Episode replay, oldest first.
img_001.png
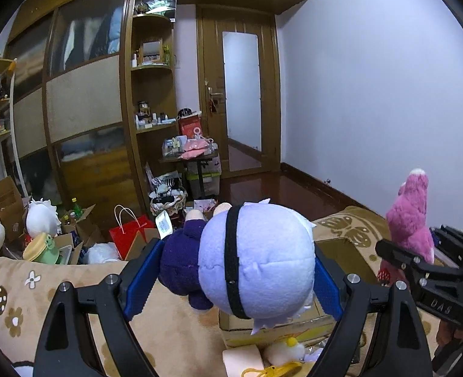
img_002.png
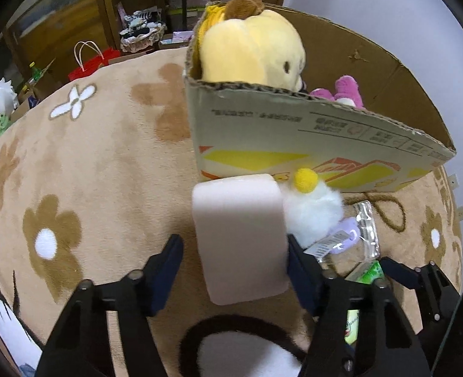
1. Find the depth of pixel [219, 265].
97 mm.
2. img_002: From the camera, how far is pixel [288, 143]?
86 mm.
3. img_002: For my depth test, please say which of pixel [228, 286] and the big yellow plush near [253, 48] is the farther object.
Pixel [228, 286].
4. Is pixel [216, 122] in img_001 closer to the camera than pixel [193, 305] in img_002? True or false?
False.
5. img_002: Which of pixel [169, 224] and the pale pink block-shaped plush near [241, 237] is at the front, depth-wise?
The pale pink block-shaped plush near [241, 237].
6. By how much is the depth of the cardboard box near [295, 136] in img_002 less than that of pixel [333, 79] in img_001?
1128 mm.
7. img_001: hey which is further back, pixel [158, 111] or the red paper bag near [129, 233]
Pixel [158, 111].
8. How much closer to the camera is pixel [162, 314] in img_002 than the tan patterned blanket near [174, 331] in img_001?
141 mm.
